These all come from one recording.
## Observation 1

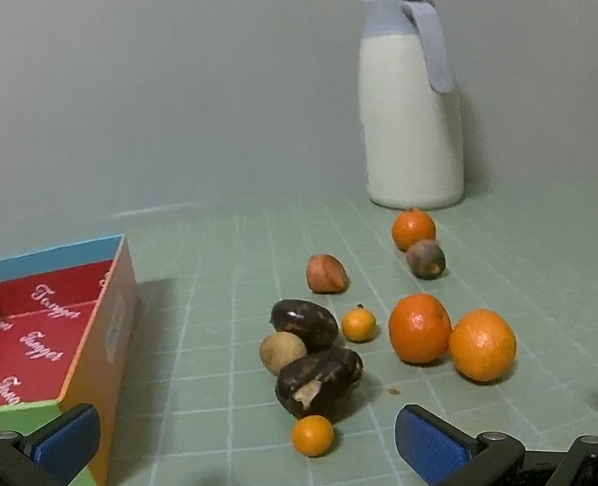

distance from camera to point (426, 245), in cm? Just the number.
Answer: 35.4
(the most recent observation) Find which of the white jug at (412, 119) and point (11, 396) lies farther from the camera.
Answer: white jug at (412, 119)
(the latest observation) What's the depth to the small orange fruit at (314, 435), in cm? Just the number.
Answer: 18.9
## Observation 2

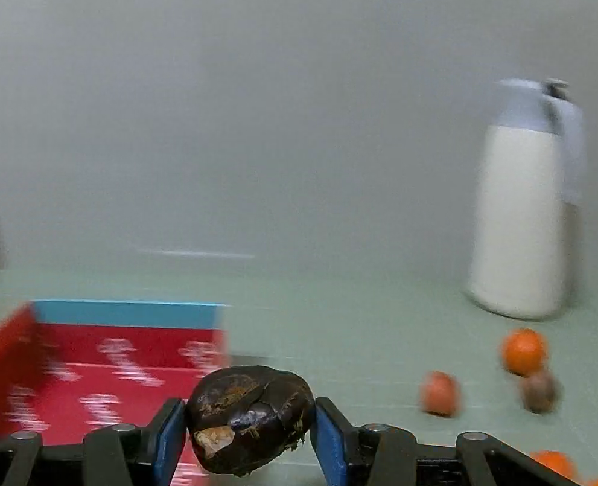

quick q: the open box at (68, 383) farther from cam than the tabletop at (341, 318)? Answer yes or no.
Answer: No.
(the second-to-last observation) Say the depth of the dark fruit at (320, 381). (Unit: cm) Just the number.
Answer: 20.4
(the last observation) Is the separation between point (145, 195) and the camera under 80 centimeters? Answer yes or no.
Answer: Yes.
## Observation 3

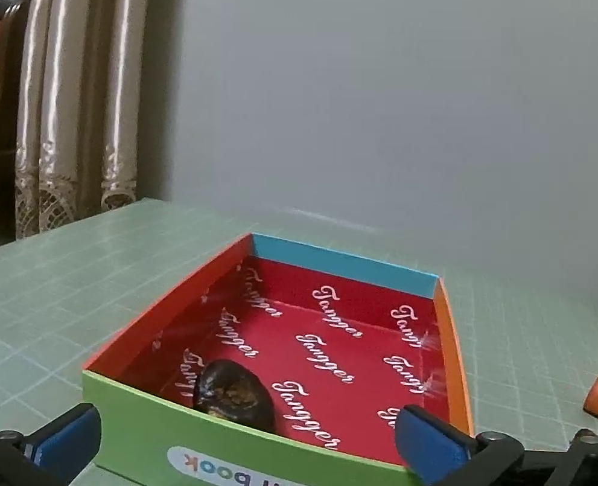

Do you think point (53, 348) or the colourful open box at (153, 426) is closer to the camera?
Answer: colourful open box at (153, 426)
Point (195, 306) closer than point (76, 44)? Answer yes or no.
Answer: Yes.
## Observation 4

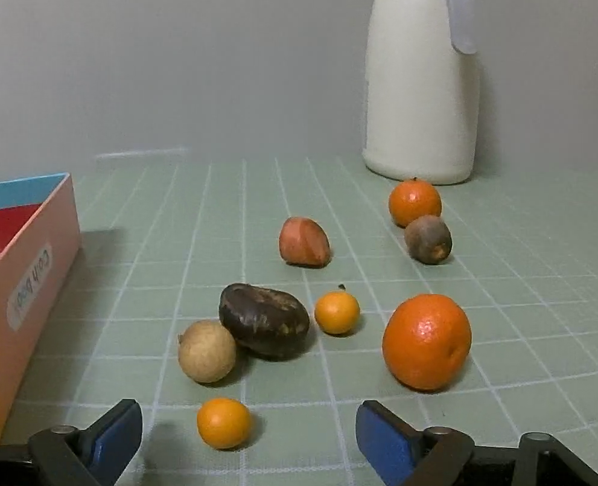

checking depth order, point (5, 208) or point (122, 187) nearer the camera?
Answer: point (5, 208)
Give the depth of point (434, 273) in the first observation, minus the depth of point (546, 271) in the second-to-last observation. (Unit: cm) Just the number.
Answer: -21.6
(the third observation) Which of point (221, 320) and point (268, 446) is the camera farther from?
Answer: point (221, 320)
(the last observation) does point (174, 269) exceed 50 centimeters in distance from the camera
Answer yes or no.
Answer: No.
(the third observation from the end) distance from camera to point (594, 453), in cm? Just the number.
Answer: 24.3
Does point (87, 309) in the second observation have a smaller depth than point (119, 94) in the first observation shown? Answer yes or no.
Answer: Yes.
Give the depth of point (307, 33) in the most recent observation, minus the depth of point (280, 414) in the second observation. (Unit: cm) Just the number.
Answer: 39.3
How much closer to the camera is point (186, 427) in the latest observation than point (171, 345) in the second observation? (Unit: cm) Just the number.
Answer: 17.8
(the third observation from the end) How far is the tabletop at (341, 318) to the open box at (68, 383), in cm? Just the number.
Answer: 27.5
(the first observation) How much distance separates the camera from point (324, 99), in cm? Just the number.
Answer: 61.0
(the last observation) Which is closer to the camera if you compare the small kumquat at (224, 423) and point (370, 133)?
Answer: small kumquat at (224, 423)
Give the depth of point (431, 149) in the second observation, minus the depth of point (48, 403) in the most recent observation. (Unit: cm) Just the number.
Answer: 40.2
